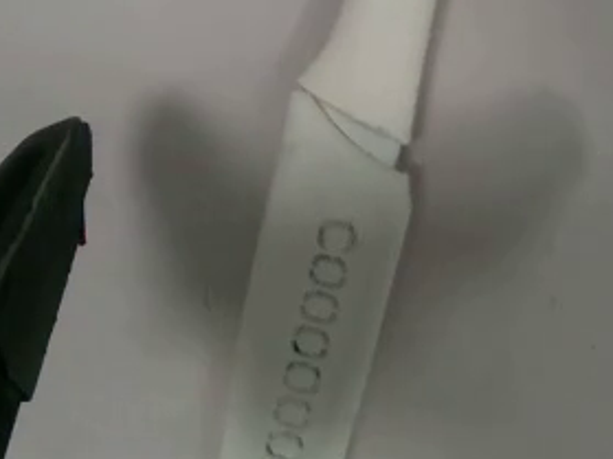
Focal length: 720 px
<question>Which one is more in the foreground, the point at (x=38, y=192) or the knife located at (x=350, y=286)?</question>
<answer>Should be the point at (x=38, y=192).</answer>
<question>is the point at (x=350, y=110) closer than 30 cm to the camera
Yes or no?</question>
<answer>yes</answer>
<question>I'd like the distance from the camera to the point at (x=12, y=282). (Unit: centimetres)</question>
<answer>9 cm or so.</answer>
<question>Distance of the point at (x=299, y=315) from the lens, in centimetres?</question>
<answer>I'd estimate 17 cm.</answer>
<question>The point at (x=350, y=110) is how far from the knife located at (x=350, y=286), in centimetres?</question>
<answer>It's about 4 cm.</answer>
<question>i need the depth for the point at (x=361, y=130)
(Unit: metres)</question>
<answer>0.16 m.</answer>
